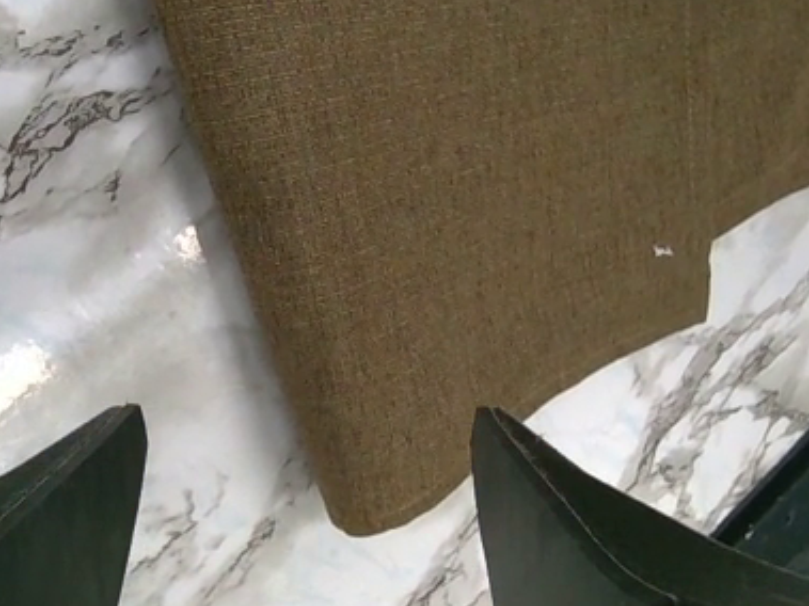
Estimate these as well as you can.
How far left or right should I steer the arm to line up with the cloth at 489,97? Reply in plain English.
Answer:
I'd say 54 millimetres to the right.
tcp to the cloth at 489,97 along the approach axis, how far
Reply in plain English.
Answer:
It's 144 millimetres.
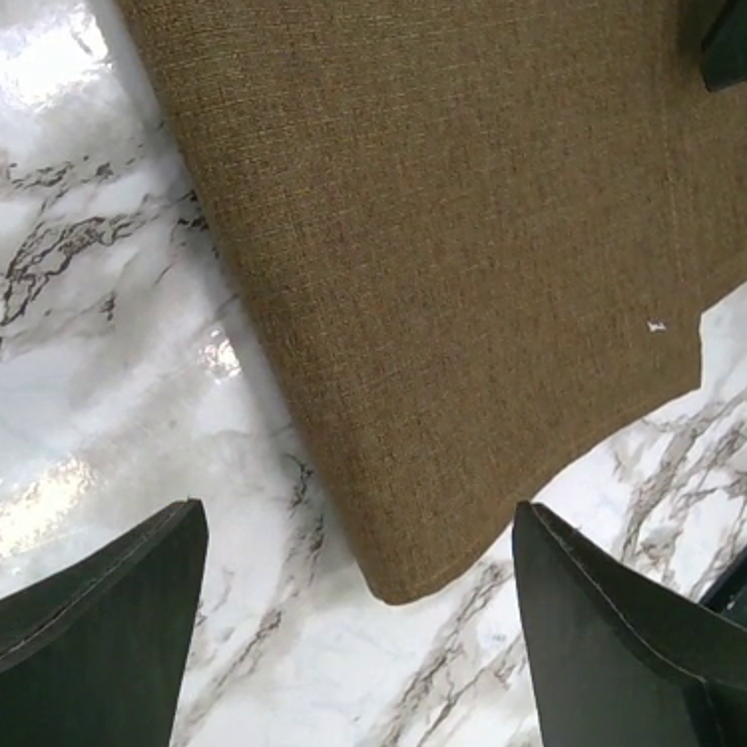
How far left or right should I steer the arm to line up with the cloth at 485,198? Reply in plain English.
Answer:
I'd say 38 millimetres to the right.
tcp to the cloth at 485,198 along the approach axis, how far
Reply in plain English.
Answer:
It's 143 millimetres.
